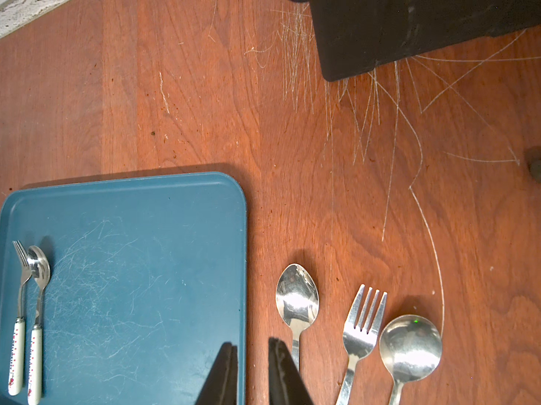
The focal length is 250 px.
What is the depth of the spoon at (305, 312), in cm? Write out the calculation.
Physical size ≈ 3.0 cm
Edge pixels: (283, 319), (318, 309)
Size in the image = √((318 - 283)² + (319 - 309)²) = 36 px
Depth = focal length · physical size / size in the image = 250 · 3.0 / 36 = 20.8 cm
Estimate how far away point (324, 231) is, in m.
0.21
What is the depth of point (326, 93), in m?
0.22
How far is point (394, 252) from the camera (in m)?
0.19
